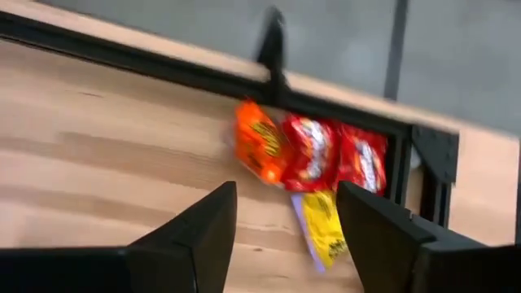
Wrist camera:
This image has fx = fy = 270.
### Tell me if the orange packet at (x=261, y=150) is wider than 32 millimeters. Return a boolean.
True

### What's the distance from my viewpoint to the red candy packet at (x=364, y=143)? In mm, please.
The red candy packet at (x=364, y=143) sits about 276 millimeters away.

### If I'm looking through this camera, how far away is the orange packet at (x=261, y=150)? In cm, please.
Somewhere near 25.0 centimeters.

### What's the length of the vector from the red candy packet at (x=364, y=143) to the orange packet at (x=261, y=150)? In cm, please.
Approximately 11.0 centimeters.

